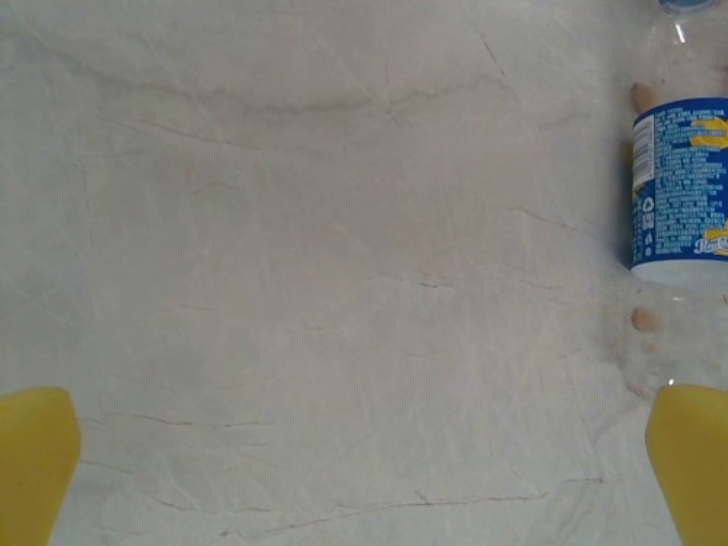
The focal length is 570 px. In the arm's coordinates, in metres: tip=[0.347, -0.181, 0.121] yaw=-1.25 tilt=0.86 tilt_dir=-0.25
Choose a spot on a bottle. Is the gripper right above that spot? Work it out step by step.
Bottle: at (706, 326)
Where the gripper would land: (187, 381)
Error right in the picture ≈ 0.268 m
Error up in the picture ≈ 0.018 m
Picture right, in the arm's axes = (cos(yaw), sin(yaw)) = (cos(-1.25), sin(-1.25)) = (0.315, -0.949)
Picture up, in the arm's axes = (-sin(yaw), cos(yaw)) = (0.949, 0.315)
Move = error right * picture right + error up * picture up = 0.268 * (0.315, -0.949) + 0.018 * (0.949, 0.315) = (0.102, -0.249) m
Goal = tip + move = (0.347, -0.181) + (0.102, -0.249) = (0.449, -0.430) m
Distance to move = sqrt(0.102^2 + (-0.249)^2) = 0.269 m
Lined up (within 0.02 m)? 0.269 >= 0.02, so no
